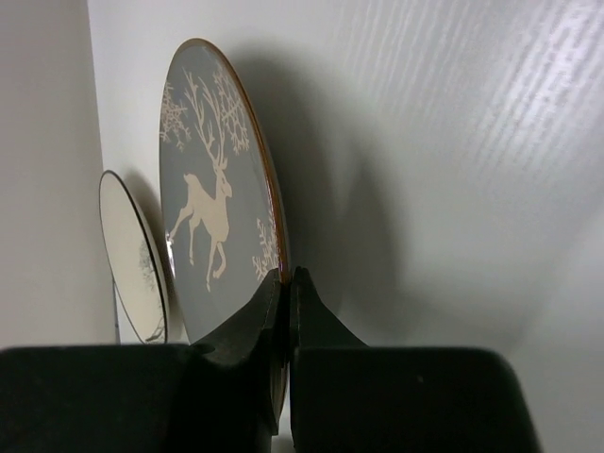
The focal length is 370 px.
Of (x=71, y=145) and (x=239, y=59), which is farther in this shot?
(x=71, y=145)

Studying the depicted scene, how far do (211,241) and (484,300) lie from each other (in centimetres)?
16.1

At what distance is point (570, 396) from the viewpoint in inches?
4.30

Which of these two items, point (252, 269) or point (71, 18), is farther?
point (71, 18)

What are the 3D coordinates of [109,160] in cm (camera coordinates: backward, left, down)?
(-47.1, 24.8, -8.7)

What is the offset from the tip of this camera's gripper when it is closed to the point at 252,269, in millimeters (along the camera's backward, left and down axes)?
(-42, 21, 1)

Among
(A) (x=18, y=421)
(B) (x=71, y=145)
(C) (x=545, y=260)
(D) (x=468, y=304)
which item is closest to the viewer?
(A) (x=18, y=421)

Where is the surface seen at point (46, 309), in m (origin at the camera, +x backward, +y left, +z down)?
(-0.626, 0.437, 0.135)

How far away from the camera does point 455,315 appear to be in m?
0.13

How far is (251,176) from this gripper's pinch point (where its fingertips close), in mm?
53

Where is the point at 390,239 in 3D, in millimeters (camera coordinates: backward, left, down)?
(-150, -35, 4)

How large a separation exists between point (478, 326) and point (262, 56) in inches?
6.22

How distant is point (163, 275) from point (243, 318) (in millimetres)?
292

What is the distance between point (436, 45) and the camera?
0.12 m

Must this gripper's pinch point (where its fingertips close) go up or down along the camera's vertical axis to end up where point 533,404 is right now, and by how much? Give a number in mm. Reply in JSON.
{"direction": "down", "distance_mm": 37}

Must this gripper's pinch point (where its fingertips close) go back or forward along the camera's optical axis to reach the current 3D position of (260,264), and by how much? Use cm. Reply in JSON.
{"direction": "forward", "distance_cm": 3.2}

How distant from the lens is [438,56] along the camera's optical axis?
0.12 metres

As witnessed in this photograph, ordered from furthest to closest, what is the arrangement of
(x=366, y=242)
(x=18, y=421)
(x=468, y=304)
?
1. (x=366, y=242)
2. (x=468, y=304)
3. (x=18, y=421)

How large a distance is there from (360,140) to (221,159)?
8.3 centimetres

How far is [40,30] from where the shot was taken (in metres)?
0.43

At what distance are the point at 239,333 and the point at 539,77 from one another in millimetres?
103

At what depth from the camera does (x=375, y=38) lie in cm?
13.7

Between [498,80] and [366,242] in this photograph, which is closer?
[498,80]

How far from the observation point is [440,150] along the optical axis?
12.6 cm

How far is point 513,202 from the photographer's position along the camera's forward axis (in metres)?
0.11

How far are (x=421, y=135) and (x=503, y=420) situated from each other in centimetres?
11.4

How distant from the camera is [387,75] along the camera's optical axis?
0.14m
